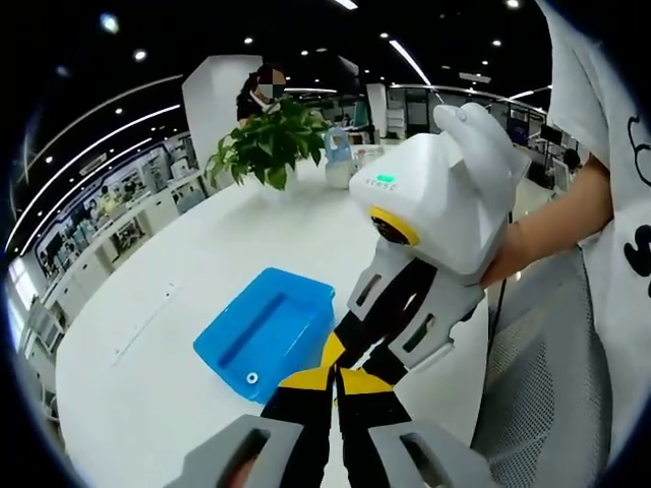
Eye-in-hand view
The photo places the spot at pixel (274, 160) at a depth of 529 mm.
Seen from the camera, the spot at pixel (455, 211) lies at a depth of 71 mm.
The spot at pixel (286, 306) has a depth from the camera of 316 mm.
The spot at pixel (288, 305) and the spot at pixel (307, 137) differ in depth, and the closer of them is the spot at pixel (288, 305).
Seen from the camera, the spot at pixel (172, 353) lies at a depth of 255 mm.
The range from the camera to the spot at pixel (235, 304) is 262 mm.
